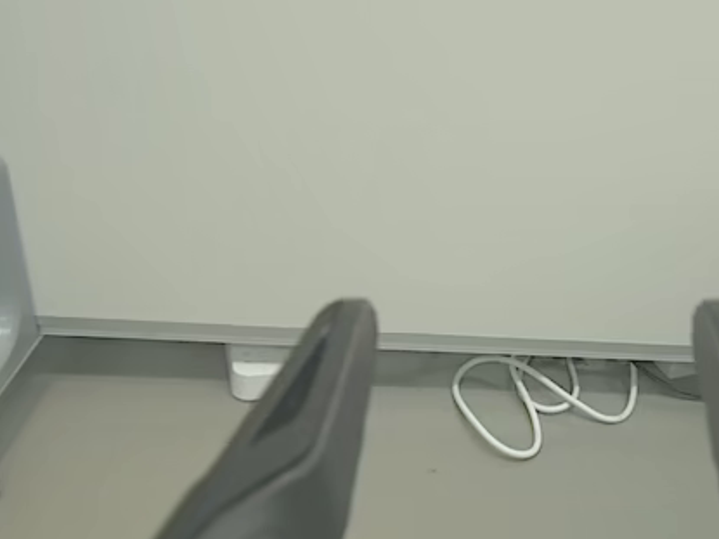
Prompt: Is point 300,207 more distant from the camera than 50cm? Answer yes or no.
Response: yes

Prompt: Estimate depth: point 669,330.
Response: 82.1cm

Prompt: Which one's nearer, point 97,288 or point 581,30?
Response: point 581,30

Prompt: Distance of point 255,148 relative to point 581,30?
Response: 29.5cm

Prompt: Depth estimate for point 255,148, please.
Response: 76.6cm

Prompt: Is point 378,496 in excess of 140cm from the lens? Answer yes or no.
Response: no

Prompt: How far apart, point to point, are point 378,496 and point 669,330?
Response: 32.9cm

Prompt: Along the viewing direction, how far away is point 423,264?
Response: 80.9cm

